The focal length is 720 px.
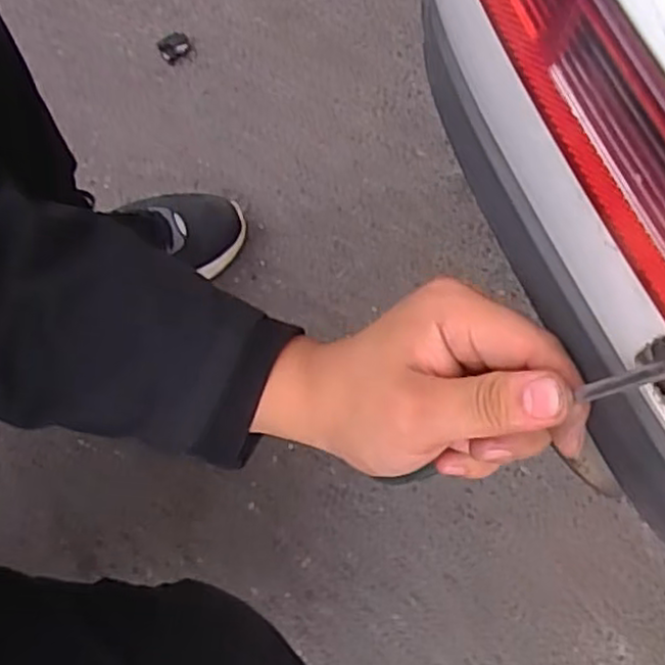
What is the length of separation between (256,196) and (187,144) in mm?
106

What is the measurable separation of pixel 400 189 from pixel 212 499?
0.396 m

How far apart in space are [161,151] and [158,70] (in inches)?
4.59

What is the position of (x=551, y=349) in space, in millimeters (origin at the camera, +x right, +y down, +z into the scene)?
(82, 7, 269)

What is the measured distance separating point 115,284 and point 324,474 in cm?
45.5

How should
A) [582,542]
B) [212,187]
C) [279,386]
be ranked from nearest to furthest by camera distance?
1. [279,386]
2. [582,542]
3. [212,187]

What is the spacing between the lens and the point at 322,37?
0.904 m

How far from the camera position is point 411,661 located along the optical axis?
0.691m

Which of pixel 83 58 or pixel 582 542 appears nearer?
pixel 582 542

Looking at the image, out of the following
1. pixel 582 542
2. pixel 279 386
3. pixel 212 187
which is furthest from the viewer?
pixel 212 187

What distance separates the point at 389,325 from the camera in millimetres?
290

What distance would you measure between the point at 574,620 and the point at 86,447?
512mm

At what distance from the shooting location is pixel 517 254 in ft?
0.987

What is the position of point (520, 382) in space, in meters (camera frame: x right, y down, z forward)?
(0.070, 0.019, 0.268)

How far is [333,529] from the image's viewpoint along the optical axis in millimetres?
730

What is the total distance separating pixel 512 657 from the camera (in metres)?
0.687

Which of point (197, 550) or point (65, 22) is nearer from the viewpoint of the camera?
point (197, 550)

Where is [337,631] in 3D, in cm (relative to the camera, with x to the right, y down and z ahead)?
(0.6, 28.4, 70.0)

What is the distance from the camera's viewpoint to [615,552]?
709 mm

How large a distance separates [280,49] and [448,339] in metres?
0.721

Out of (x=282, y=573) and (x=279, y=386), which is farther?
(x=282, y=573)

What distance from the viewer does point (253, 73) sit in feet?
2.911

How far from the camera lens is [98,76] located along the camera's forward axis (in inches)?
35.19
